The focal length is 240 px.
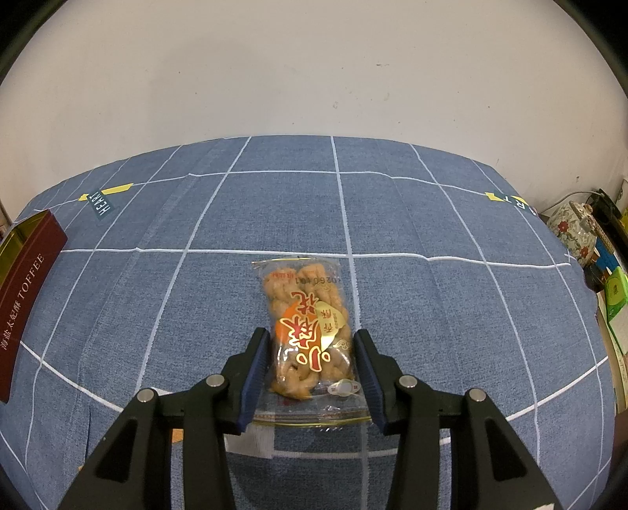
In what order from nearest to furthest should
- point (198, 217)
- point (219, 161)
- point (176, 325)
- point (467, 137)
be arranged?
point (176, 325) < point (198, 217) < point (219, 161) < point (467, 137)

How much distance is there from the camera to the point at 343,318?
0.115 metres

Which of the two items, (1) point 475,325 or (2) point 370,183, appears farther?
(2) point 370,183

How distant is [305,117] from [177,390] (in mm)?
361

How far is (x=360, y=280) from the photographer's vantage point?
0.503 feet

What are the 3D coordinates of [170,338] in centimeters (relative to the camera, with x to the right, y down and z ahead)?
(-8.3, 4.0, 12.3)

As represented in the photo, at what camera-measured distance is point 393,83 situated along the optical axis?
0.253m

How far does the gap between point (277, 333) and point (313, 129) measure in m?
0.323

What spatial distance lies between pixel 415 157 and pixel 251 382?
1.098 feet

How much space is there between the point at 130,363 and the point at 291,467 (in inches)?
4.31

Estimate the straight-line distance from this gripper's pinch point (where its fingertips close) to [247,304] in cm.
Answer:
4.3

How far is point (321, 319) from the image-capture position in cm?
11.2

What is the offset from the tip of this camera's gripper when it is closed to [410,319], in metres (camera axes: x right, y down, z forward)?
(0.059, -0.008, 0.005)

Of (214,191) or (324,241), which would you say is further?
(214,191)

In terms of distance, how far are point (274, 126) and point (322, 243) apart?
0.831 ft

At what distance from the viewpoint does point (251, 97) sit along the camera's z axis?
0.281 meters

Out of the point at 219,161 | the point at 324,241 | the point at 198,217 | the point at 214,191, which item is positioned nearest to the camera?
the point at 324,241

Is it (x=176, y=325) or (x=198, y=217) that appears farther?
(x=198, y=217)

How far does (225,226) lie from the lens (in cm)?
18.6

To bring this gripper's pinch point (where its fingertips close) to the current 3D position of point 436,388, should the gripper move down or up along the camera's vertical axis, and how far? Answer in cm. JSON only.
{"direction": "down", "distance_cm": 2.7}

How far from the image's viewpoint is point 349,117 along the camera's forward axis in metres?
0.303

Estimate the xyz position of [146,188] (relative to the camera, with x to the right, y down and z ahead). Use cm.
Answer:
(-20.6, -10.5, 24.0)

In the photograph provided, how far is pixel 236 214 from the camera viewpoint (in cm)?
19.7

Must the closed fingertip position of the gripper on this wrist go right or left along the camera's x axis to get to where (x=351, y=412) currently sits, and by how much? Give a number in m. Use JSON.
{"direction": "right", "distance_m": 0.018}

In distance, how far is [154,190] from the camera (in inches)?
9.23

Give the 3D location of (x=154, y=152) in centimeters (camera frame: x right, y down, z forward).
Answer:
(-27.4, -21.0, 32.3)

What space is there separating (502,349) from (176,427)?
18.2 centimetres
